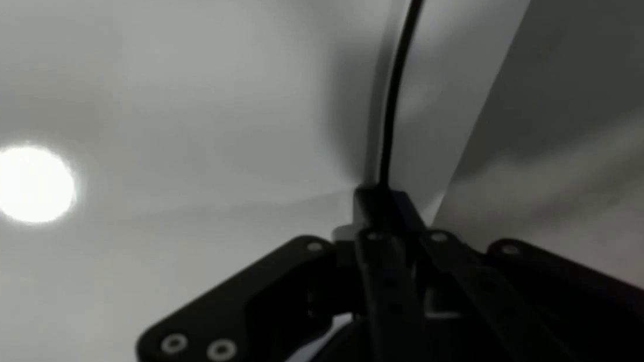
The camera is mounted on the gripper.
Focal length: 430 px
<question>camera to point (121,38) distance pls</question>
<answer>The estimated depth of point (121,38) from the camera is 138mm.</answer>
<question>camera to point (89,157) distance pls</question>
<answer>The estimated depth of point (89,157) from the camera is 155mm.</answer>
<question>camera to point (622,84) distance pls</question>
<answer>The estimated depth of point (622,84) from the camera is 170mm.</answer>
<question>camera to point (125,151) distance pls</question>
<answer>The estimated depth of point (125,151) from the camera is 156mm.</answer>
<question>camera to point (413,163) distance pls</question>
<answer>The estimated depth of point (413,163) from the camera is 174mm.</answer>
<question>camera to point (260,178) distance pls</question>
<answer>The estimated depth of point (260,178) from the camera is 168mm.</answer>
